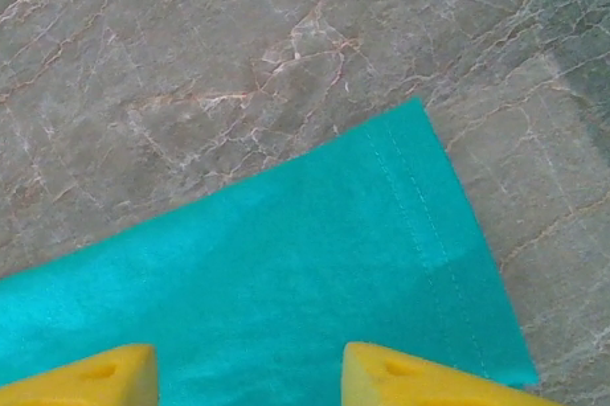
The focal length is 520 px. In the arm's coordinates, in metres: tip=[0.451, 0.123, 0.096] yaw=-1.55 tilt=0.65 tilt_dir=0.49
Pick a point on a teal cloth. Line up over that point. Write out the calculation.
Teal cloth: at (352, 242)
Where the gripper would land: (325, 311)
Error right in the picture ≈ 0.009 m
Error up in the picture ≈ 0.021 m
Picture right, in the arm's axes = (cos(yaw), sin(yaw)) = (cos(-1.55), sin(-1.55)) = (0.021, -1.000)
Picture up, in the arm's axes = (-sin(yaw), cos(yaw)) = (1.000, 0.021)
Move = error right × picture right + error up × picture up = 0.009 × (0.021, -1.000) + 0.021 × (1.000, 0.021) = (0.021, -0.009) m
Goal = tip + move = (0.451, 0.123) + (0.021, -0.009) = (0.472, 0.114) m
Length of the move = √(0.021² + (-0.009)²) = 0.023 m
Lined up before the move (within 0.02 m)? 0.023 ≥ 0.02, so no
